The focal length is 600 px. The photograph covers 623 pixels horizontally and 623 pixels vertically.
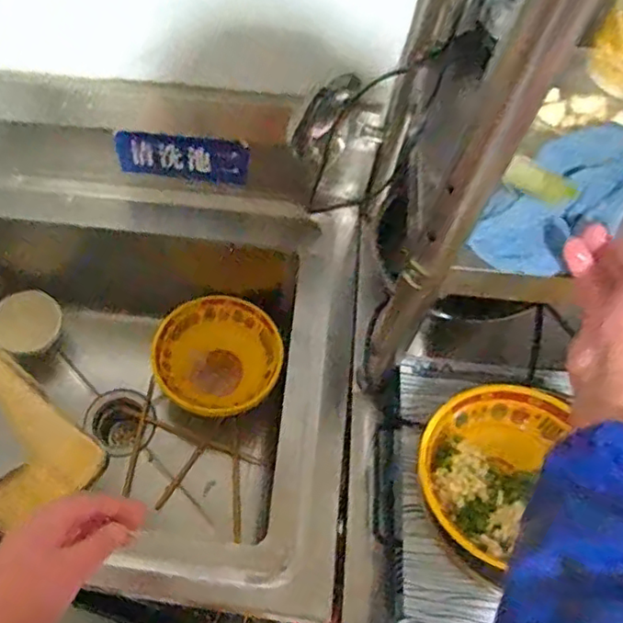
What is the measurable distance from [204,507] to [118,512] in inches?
16.50

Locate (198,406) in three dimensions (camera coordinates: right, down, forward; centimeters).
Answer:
(-17.2, 14.5, 87.5)

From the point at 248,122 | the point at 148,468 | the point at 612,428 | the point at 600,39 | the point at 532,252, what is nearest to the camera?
the point at 612,428

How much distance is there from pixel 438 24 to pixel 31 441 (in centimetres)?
58.7

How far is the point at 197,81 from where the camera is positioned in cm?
90.3

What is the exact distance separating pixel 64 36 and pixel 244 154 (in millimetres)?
282

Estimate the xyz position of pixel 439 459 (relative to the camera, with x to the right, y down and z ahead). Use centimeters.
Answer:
(11.9, 14.3, 57.3)

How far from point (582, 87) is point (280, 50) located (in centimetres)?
42.4

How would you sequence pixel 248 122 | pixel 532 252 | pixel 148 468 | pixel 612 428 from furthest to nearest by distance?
pixel 248 122, pixel 148 468, pixel 532 252, pixel 612 428

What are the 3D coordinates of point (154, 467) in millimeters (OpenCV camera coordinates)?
(-241, 238, 864)

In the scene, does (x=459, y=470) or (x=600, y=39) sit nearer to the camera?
(x=459, y=470)

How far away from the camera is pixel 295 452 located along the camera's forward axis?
0.683 m

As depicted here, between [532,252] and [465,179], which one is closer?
[465,179]

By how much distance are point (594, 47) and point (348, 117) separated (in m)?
0.258

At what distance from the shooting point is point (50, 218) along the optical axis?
864 mm

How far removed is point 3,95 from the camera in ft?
2.676

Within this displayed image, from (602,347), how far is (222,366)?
2.024 feet

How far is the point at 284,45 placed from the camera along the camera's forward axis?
887 millimetres

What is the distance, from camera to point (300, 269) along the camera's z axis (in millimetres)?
811

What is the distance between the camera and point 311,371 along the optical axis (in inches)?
27.95

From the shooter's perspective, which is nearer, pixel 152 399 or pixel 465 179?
pixel 465 179

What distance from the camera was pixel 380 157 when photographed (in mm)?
809

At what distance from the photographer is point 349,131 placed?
0.784m
